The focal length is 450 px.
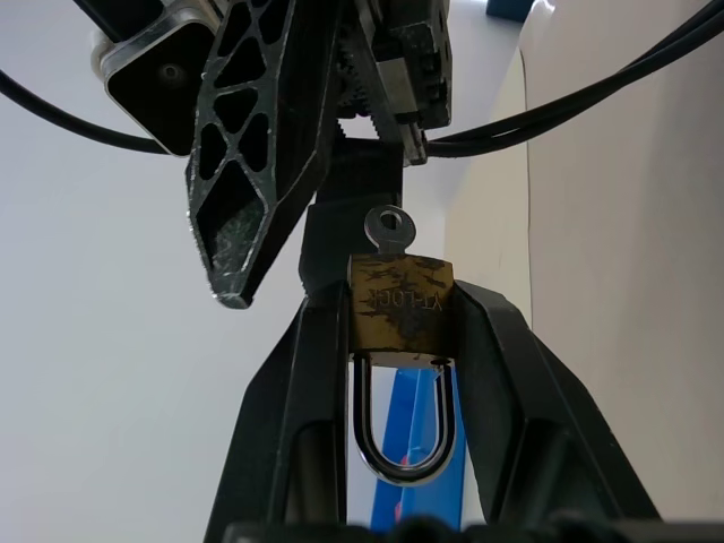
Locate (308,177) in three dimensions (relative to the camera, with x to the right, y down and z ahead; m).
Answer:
(-0.010, -0.018, 0.084)

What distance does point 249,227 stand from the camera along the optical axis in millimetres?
76

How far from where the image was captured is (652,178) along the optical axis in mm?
248

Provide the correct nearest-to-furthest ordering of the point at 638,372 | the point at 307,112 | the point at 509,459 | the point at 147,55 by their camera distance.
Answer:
the point at 509,459, the point at 307,112, the point at 147,55, the point at 638,372

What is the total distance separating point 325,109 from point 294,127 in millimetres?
10

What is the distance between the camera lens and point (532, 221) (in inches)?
17.50

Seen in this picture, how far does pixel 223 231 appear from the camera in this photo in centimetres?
7.7

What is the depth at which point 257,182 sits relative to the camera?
75 mm

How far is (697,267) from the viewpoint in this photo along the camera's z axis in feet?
0.651

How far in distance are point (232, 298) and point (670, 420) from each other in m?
0.209

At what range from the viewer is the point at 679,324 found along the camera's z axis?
202 millimetres

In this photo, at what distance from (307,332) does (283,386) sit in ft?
0.034

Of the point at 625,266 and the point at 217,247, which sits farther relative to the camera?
the point at 625,266

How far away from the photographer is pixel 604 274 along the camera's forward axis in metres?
0.277

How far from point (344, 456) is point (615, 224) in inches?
10.70

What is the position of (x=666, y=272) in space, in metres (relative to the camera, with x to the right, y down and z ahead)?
(0.150, 0.000, 0.218)

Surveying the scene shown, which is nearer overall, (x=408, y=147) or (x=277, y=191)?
(x=277, y=191)

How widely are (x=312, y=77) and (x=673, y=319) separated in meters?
0.205

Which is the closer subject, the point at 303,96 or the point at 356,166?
the point at 303,96

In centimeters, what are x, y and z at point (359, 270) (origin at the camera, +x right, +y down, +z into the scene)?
(-0.1, 0.0, 9.6)

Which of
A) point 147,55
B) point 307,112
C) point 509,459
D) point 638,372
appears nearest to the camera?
point 509,459

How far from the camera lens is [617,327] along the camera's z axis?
0.250 metres

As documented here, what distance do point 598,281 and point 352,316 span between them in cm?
24.4
